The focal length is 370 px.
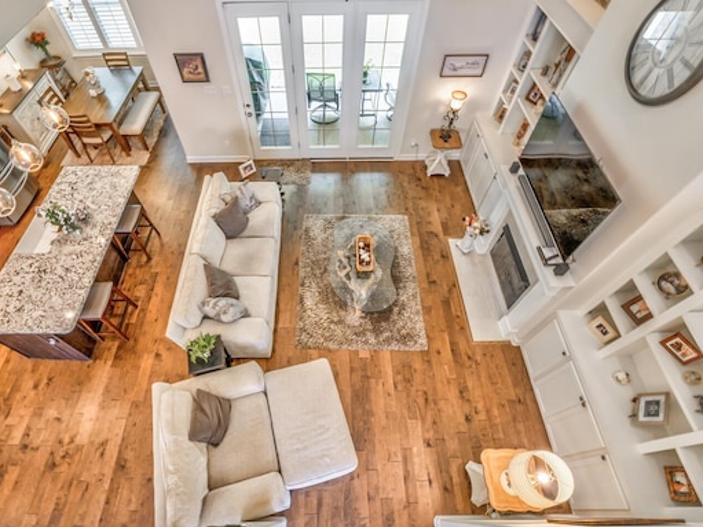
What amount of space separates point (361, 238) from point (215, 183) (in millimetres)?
1804

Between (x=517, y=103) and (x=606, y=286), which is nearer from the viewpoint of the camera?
(x=606, y=286)

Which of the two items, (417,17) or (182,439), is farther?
(417,17)

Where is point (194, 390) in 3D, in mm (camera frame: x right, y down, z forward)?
(-1287, 1028, 2894)

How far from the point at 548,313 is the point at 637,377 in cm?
77

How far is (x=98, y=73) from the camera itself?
5668 millimetres

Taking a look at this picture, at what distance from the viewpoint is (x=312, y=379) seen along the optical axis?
3182 mm

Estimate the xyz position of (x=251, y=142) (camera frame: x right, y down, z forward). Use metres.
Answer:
(-1.53, -1.82, 5.37)

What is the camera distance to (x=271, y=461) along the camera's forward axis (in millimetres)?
2812

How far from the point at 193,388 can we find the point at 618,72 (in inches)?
157

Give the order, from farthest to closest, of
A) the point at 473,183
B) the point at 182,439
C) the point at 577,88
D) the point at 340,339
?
the point at 473,183, the point at 340,339, the point at 577,88, the point at 182,439

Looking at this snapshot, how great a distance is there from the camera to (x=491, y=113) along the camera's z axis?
202 inches

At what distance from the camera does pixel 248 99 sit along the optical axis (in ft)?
15.9

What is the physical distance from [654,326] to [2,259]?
657cm

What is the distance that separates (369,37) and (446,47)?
93 cm

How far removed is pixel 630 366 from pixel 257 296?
10.4 ft

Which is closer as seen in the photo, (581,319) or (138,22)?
(581,319)

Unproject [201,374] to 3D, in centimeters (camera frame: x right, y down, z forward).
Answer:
(-133, 97, 312)

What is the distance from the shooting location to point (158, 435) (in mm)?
2494

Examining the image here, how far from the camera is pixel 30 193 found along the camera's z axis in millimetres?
4765

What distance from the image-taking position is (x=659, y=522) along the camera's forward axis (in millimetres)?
2128

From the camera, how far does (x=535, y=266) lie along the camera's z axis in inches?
131

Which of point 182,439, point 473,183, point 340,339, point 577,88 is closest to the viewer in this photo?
point 182,439
